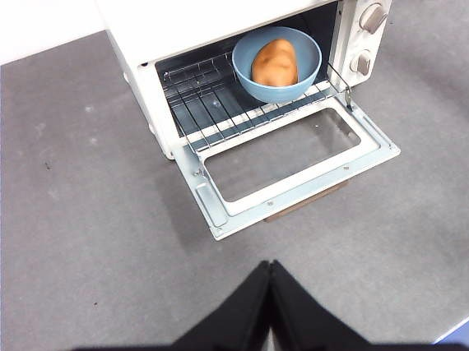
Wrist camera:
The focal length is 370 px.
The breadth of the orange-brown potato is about 0.061 m.
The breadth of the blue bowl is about 0.123 m.
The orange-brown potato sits 0.516 m from the camera.
